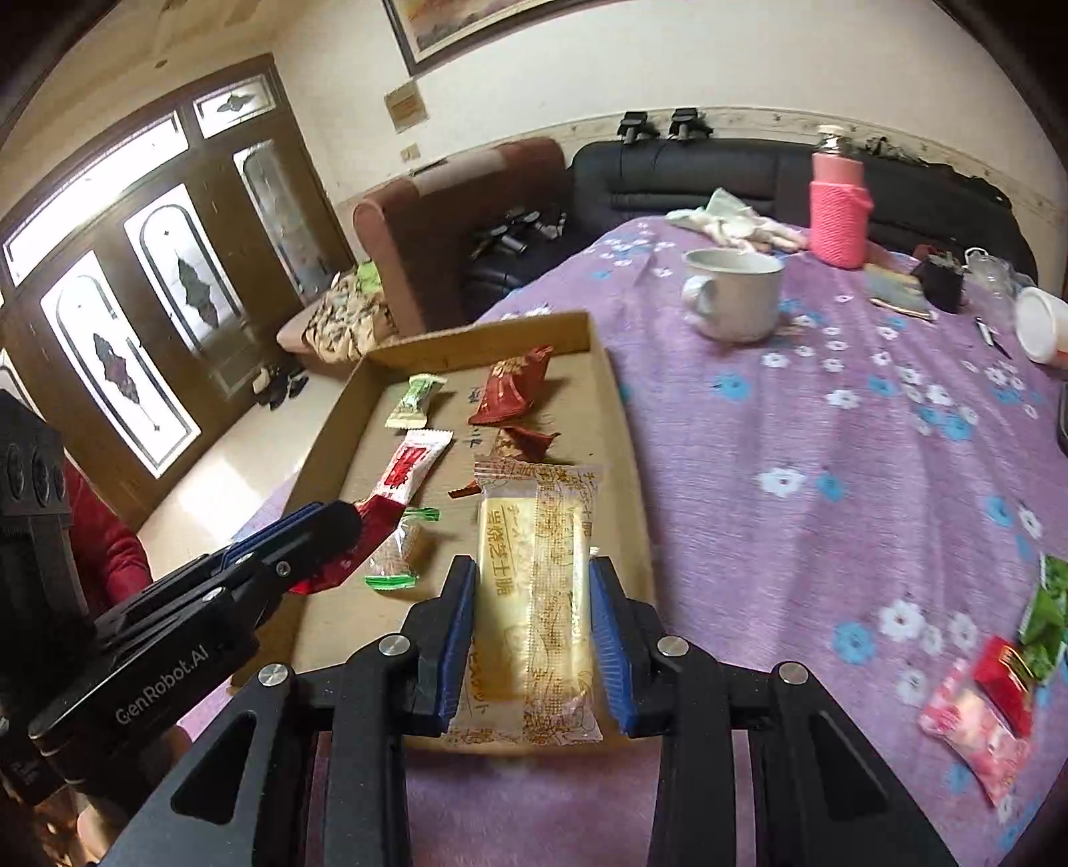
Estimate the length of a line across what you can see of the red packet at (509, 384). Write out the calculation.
Actual size ≈ 3.7 cm
Edges: (489, 375), (536, 397)
Size in the image = sqrt((536 - 489)^2 + (397 - 375)^2) = 52 px
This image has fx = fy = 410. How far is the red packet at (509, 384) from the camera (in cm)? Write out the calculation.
Depth = focal length * actual size / size in the image = 410 * 3.7 / 52 = 29.2 cm
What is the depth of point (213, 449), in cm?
228.3
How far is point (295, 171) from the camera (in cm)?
214.7
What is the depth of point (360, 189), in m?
2.320
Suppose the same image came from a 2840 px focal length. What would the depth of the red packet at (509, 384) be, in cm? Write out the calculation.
Depth = focal length * actual size / size in the image = 2840 * 3.7 / 52 = 202.1 cm
